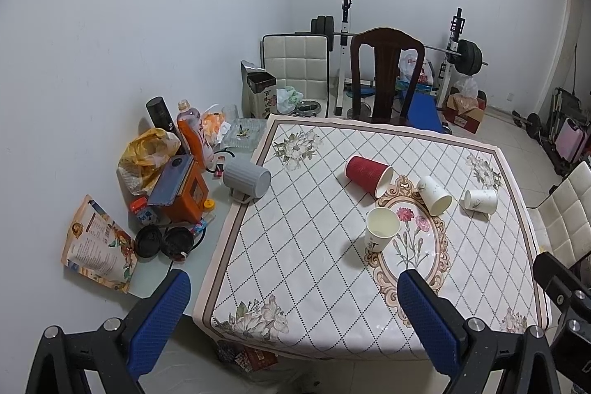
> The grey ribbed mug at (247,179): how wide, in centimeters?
I'd say 13.2 centimeters.
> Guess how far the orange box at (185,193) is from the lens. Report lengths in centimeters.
Depth: 55.8 centimeters.
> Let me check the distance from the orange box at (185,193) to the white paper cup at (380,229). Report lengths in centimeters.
I get 44.6 centimeters.
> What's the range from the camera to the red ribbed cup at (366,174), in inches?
Roughly 24.1 inches.
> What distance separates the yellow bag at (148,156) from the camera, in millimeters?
About 569 millimeters.
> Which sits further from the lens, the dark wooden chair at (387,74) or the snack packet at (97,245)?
The dark wooden chair is more distant.
